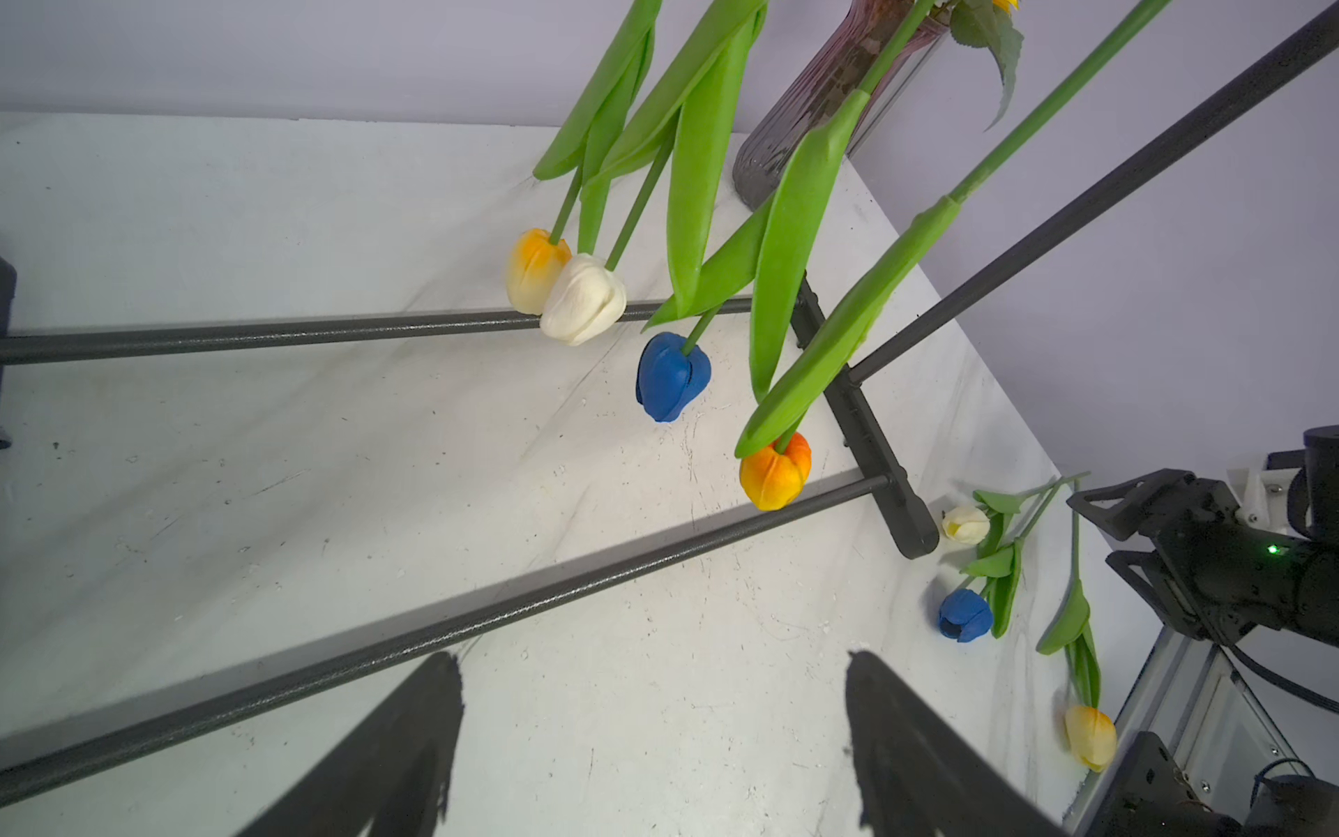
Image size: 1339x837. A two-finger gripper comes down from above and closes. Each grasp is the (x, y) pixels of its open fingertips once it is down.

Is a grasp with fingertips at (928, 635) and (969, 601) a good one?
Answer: Yes

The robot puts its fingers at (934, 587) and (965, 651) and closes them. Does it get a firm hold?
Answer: Yes

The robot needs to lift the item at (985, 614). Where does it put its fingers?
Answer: [[937, 580], [961, 656]]

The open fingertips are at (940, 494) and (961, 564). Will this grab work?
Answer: Yes

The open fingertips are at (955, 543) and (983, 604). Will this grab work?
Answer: No

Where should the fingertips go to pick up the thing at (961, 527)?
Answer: [[939, 500], [965, 559]]

